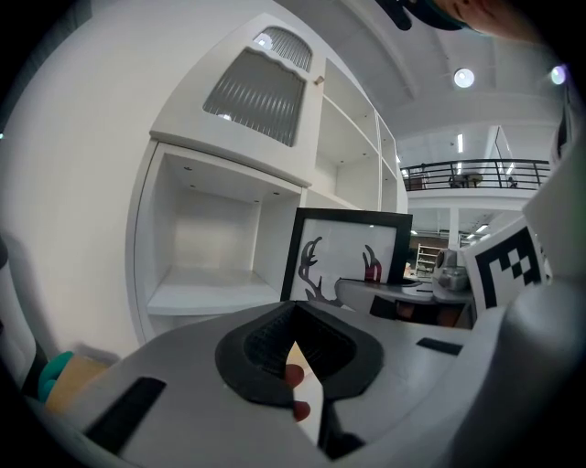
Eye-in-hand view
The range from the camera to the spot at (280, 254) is thirty-two centimetres.
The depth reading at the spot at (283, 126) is twenty-four centimetres.
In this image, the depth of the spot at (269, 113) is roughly twenty-two centimetres.
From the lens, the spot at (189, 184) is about twenty-nine centimetres away.
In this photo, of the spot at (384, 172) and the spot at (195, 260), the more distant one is the spot at (384, 172).
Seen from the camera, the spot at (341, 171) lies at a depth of seventy centimetres.
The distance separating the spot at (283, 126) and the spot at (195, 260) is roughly forty-two centimetres.
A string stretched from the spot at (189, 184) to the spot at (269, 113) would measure twenty-five centimetres.
